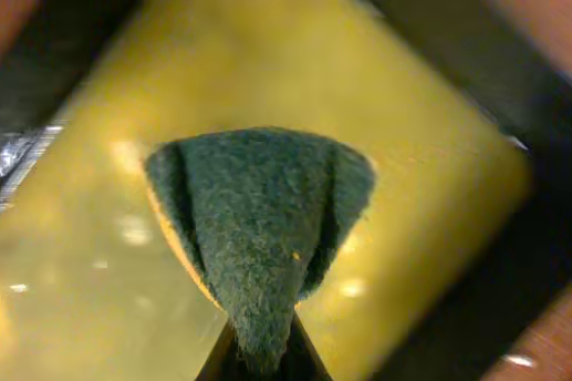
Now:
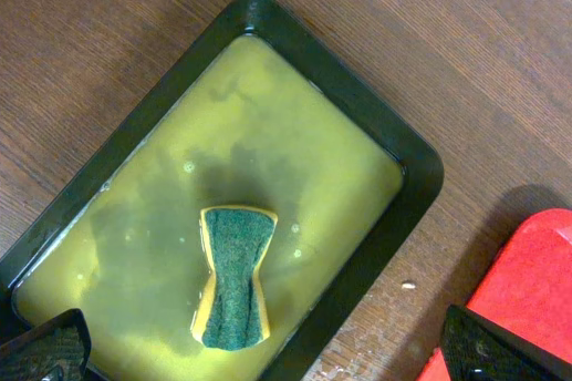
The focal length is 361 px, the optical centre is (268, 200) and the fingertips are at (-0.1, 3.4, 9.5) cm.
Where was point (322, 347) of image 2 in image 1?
out of view
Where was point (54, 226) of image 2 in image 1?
out of view
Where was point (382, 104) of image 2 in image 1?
[499, 20]
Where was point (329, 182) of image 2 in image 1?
[386, 197]
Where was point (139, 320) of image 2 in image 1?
out of view
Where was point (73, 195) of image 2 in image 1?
out of view
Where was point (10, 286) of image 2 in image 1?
out of view
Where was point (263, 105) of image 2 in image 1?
[268, 48]
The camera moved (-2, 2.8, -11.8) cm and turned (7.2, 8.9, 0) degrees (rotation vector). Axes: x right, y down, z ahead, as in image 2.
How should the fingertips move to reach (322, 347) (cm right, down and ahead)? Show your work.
In image 1: out of view, so can't triangulate
Estimated depth ≈ 23.2 cm
Right of the camera = (x - centre x) · depth / focal length = (322 - 268) · 23.2 / 361 = 3.5 cm
Down from the camera = (y - centre y) · depth / focal length = (347 - 200) · 23.2 / 361 = 9.4 cm
From the fingertips = (right, down, depth) - fingertips = (3.5, 9.4, 23.2) - (-0.1, 3.4, 9.5) = (3.6, 6.0, 13.7) cm
If I closed now, would that point be between the fingertips? no
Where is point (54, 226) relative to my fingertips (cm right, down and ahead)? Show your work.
In image 1: out of view, so can't triangulate
Estimated depth ≈ 22.6 cm
Right of the camera = (x - centre x) · depth / focal length = (54 - 268) · 22.6 / 361 = -13.4 cm
Down from the camera = (y - centre y) · depth / focal length = (226 - 200) · 22.6 / 361 = 1.6 cm
From the fingertips = (right, down, depth) - fingertips = (-13.4, 1.6, 22.6) - (-0.1, 3.4, 9.5) = (-13.3, -1.8, 13.1) cm
If I closed now, would that point be between the fingertips? no
